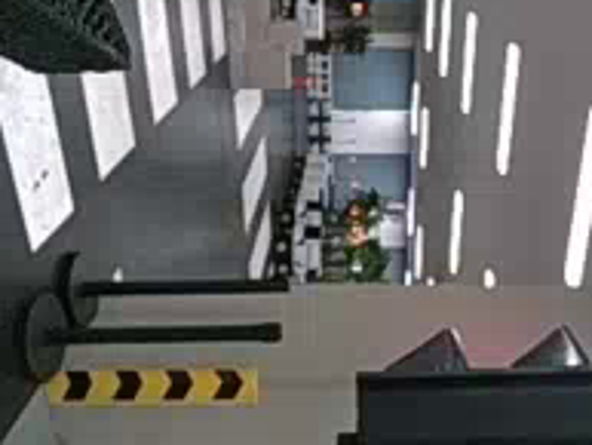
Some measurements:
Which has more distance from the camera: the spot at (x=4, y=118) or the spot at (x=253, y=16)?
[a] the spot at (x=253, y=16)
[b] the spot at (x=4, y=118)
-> [a]
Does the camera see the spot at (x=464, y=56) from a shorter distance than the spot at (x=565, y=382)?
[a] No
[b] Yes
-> [a]
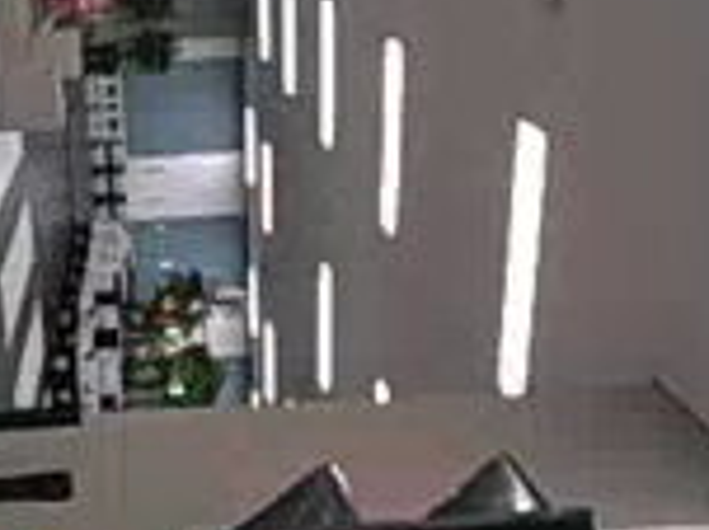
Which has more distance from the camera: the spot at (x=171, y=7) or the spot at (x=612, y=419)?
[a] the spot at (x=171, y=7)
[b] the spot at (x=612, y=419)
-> [a]
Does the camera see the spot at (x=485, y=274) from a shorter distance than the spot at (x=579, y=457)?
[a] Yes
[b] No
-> [b]
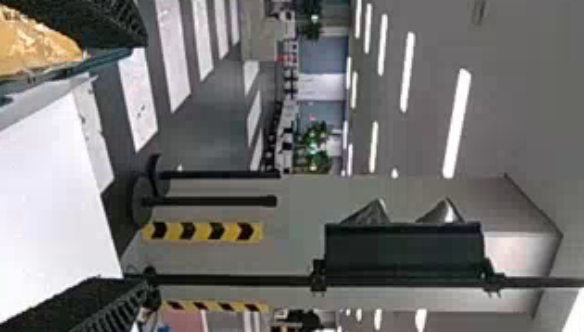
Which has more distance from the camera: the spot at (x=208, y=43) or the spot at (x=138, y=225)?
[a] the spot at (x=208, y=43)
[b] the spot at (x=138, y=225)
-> [a]
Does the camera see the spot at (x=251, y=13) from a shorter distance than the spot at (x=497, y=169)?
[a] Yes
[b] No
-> [b]
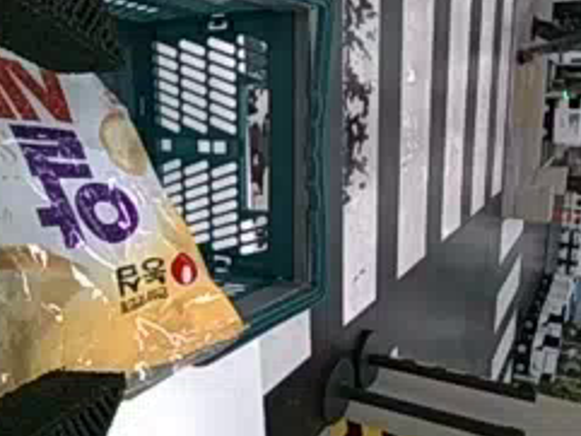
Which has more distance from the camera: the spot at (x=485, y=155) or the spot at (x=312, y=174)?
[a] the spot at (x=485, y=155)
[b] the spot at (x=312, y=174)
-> [a]
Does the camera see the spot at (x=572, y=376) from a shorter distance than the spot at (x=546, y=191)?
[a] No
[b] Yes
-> [a]
